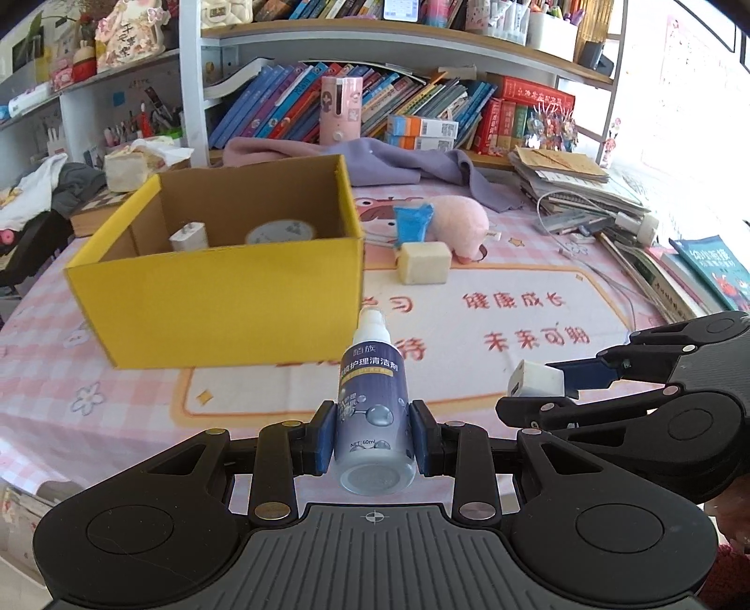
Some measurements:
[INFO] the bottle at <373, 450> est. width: 0.029 m
